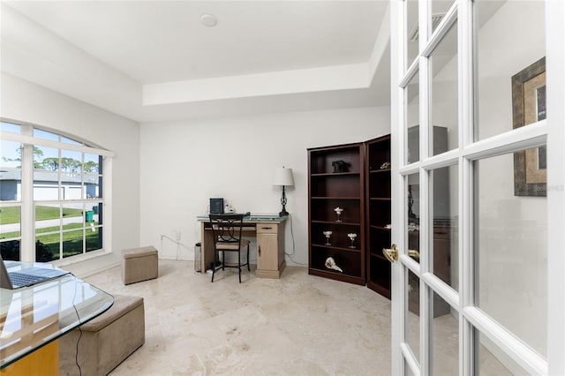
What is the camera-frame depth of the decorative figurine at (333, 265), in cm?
343.1
